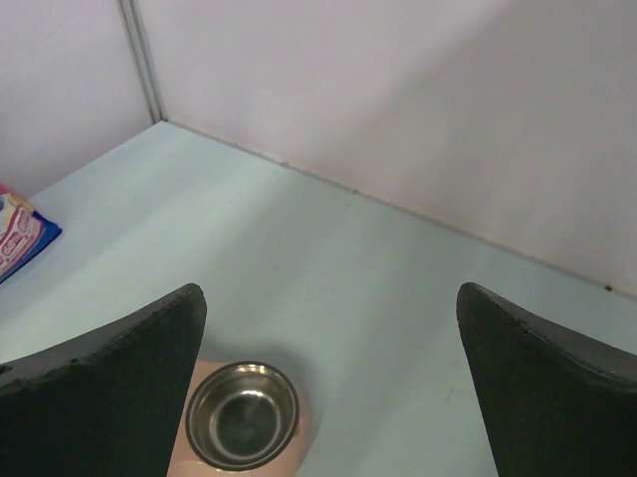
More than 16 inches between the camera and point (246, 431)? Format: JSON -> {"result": true}
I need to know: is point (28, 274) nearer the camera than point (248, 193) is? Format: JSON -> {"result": true}
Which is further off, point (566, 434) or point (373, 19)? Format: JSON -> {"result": "point (373, 19)"}
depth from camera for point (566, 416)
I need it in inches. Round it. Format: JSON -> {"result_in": 3}
